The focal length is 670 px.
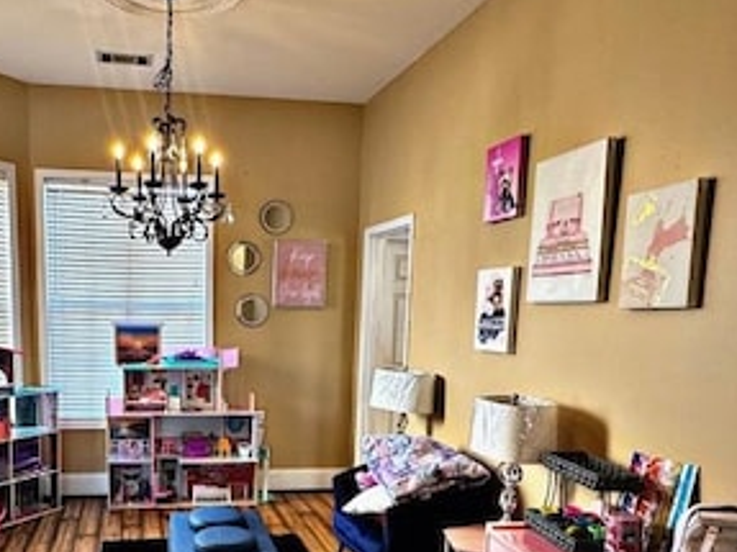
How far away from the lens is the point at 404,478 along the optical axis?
321 cm

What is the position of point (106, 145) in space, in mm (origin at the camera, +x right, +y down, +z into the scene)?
(-1941, -936, 4859)

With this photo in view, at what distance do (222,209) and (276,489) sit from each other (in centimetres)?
268

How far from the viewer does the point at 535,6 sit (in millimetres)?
3442

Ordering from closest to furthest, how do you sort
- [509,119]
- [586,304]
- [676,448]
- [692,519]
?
[692,519], [676,448], [586,304], [509,119]

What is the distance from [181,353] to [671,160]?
130 inches

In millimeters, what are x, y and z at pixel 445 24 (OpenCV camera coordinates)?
(340, -1305, 4139)

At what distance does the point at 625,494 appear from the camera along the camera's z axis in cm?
251

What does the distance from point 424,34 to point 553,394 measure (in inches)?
88.2

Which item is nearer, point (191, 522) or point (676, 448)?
point (676, 448)

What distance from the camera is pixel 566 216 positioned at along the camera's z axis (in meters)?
3.05

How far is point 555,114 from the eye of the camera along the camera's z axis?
3.26 metres

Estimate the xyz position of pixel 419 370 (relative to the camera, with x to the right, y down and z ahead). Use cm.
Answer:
(28, 63, 434)

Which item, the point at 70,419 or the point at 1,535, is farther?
the point at 70,419

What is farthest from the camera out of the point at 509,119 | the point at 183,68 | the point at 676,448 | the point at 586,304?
the point at 183,68

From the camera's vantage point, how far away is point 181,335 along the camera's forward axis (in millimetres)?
5022

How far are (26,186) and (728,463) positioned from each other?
14.5ft

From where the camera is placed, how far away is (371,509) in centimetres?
311

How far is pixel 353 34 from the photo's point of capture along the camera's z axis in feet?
13.7

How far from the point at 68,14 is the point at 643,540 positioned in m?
3.59

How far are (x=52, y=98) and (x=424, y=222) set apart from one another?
2756 millimetres

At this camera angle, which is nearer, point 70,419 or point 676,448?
point 676,448

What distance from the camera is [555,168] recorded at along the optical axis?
10.4 feet
